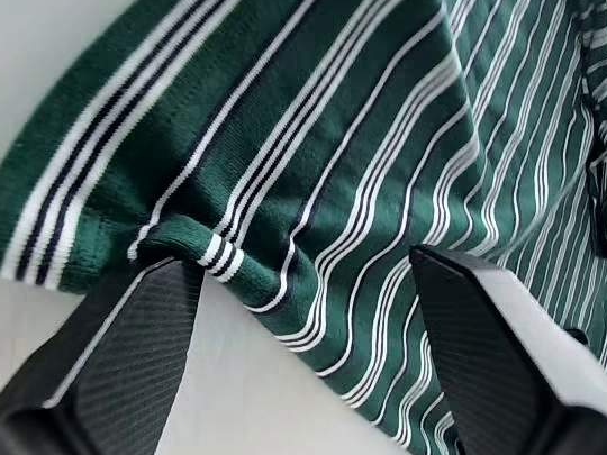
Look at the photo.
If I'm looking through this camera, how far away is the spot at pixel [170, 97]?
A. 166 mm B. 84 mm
B
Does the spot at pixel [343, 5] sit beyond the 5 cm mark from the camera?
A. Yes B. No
A
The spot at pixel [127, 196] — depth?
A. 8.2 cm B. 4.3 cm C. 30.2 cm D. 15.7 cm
A
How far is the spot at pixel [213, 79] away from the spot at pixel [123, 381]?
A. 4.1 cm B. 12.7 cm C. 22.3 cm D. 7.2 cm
D
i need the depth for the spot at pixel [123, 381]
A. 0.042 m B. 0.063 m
B
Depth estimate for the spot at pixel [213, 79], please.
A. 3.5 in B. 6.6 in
A
